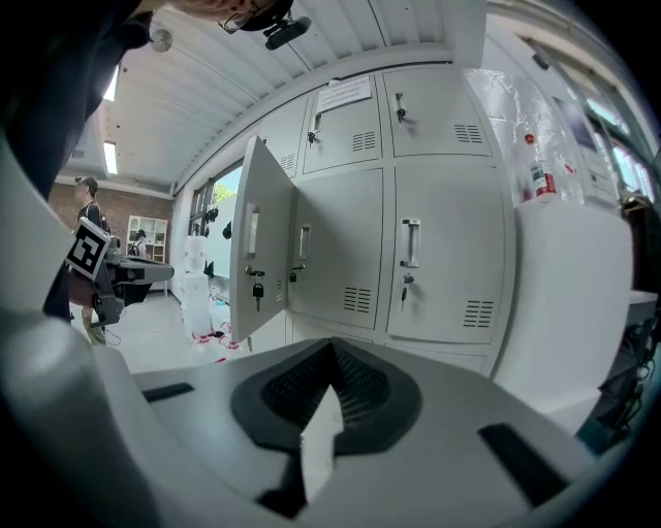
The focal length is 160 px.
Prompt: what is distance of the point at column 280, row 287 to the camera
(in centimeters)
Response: 43

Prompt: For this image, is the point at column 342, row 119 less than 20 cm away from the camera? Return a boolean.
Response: False

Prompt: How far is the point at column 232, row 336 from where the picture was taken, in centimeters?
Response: 25

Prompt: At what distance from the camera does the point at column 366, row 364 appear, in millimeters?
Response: 75

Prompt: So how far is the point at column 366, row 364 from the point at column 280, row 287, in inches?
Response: 16

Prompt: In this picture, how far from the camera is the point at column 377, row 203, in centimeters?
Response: 36

